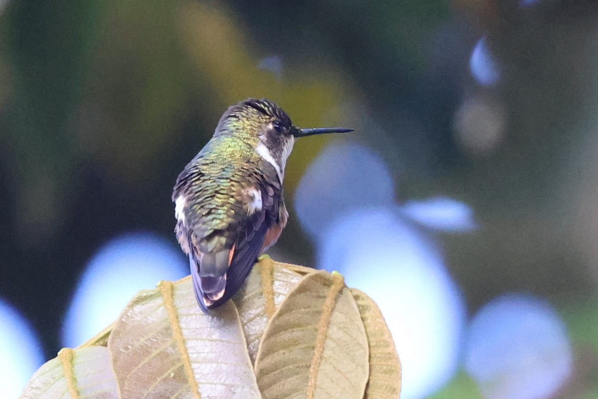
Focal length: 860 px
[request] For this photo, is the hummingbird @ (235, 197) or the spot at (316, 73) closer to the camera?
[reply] the hummingbird @ (235, 197)
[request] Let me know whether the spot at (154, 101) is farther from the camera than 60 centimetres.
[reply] nope
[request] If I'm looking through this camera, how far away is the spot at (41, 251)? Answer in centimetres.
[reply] approx. 24.9 centimetres
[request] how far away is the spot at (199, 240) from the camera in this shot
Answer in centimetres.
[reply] approx. 19.4 centimetres
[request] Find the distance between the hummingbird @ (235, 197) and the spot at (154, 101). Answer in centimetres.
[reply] approx. 7.1 centimetres
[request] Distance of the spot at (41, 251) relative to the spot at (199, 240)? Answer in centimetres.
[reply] approx. 7.6 centimetres
